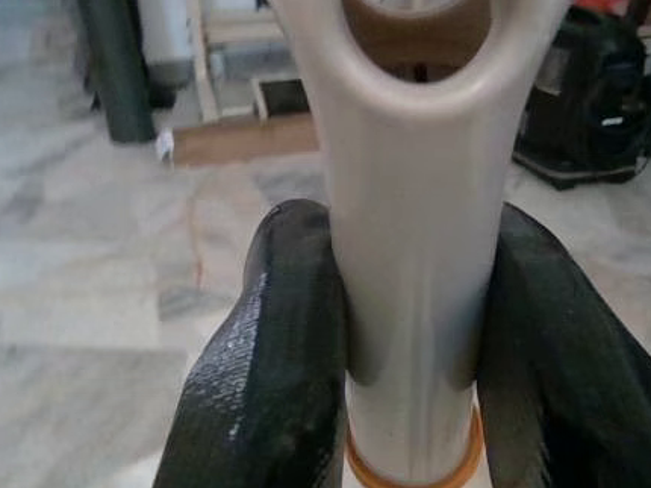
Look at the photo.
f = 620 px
Could you estimate how far the spot at pixel (x=43, y=459) is from the camera?
=> About 96.9 centimeters.
Could you estimate how far the spot at pixel (x=386, y=305) is from the camera?
=> About 7.7 centimeters.
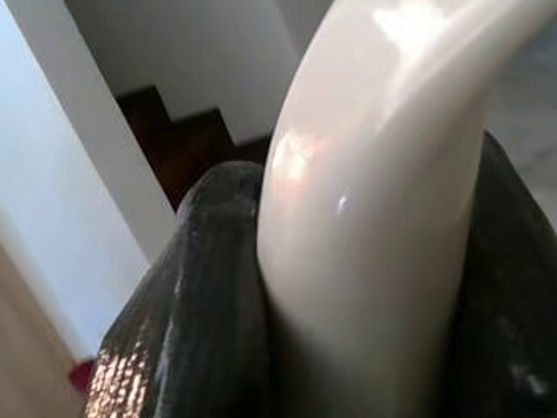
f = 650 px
Could you estimate how far the spot at pixel (x=252, y=246) is from the camera?
=> About 6.8 centimeters.
Could you estimate how far the spot at pixel (x=324, y=366) is from the camera?
=> About 6.6 centimeters.
